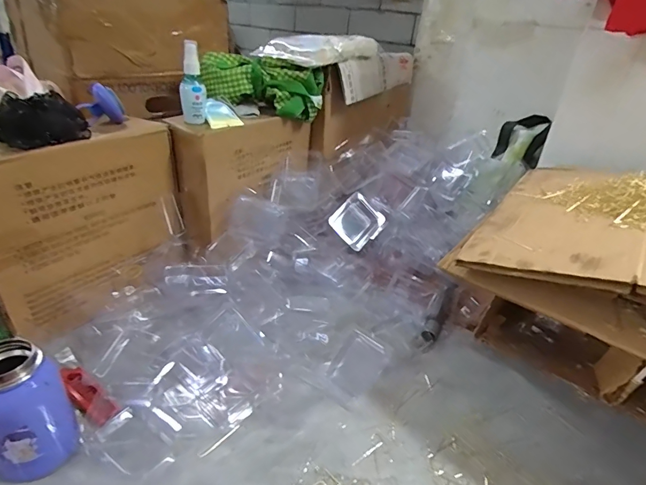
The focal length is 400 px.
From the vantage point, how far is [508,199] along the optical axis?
1.983ft

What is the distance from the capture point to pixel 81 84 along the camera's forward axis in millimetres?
702

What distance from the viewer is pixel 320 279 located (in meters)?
0.721

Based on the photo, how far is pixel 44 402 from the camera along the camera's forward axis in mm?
409

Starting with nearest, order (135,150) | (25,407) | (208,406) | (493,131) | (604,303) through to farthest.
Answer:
(25,407)
(604,303)
(208,406)
(135,150)
(493,131)

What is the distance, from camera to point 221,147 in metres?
0.655

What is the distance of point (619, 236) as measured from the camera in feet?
1.496

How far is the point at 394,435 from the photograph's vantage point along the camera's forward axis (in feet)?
1.634

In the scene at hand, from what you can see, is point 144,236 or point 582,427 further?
point 144,236

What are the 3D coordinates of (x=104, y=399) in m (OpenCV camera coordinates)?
(-0.265, 0.190, 0.486)

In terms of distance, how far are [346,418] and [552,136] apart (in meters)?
0.638

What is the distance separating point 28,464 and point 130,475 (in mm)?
99

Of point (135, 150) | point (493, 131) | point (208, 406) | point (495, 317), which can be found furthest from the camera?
point (493, 131)

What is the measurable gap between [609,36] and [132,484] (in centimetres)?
93.3

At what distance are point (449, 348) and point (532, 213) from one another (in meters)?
0.247

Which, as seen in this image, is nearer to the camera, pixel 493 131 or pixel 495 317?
pixel 495 317

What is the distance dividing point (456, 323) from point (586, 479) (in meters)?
0.267

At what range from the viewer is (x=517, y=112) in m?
0.894

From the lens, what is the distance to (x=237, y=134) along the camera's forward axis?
671mm

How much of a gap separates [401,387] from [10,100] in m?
0.643

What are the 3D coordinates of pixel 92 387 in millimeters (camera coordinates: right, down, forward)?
(-291, 183, 506)

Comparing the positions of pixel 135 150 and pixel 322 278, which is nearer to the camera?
pixel 135 150

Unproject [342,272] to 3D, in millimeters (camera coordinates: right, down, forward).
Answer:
(35, 54, 724)
